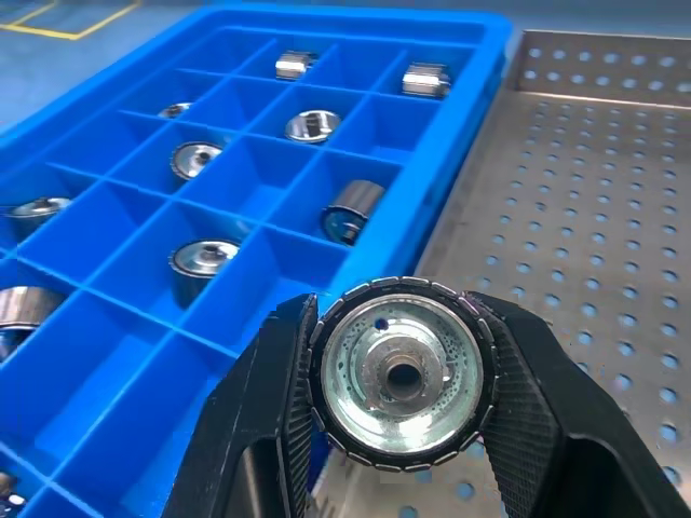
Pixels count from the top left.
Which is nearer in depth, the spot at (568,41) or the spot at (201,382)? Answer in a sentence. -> Measured from the camera, the closer of the spot at (568,41) and the spot at (201,382) is the spot at (201,382).
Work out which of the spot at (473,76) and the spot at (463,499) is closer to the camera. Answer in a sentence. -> Comparing the spot at (473,76) and the spot at (463,499), the smaller distance from the camera belongs to the spot at (463,499).
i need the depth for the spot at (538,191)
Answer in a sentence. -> Measured from the camera, the spot at (538,191) is 10.0 inches away.
